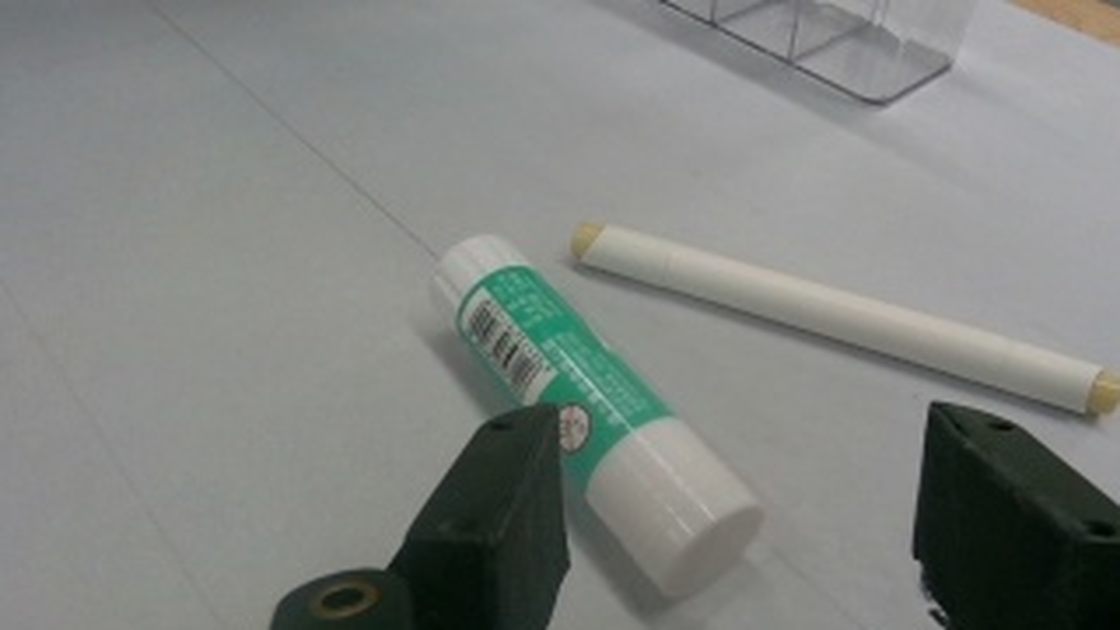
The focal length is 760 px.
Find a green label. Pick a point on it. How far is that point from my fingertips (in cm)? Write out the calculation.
Where the fingertips would meet: at (734, 463), depth ≈ 11.2 cm
Green label: at (537, 348), depth ≈ 16.2 cm
Ahead = object depth − fingertip depth = 16.2 − 11.2 = 5.0 cm
Right of the fingertips ≈ -3.8 cm
Down from the fingertips ≈ -2.2 cm
Distance = √(ahead² + right² + down²) = √(5.0² + (-3.8)² + (-2.2)²) = 6.7 cm
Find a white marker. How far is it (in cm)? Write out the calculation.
Pixel: (841, 316)
Edge pixels: (574, 236), (1117, 397)
Apparent span = √((1117 − 574)² + (397 − 236)²) = 566 px
True span ≈ 14.5 cm
Distance = focal length × true span ÷ apparent span = 760 × 14.5 ÷ 566 = 19.5 cm
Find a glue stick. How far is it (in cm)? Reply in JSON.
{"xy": [666, 498], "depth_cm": 14.1}
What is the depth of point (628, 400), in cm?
15.3
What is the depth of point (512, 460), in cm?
8.5
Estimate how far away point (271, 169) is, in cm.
23.6
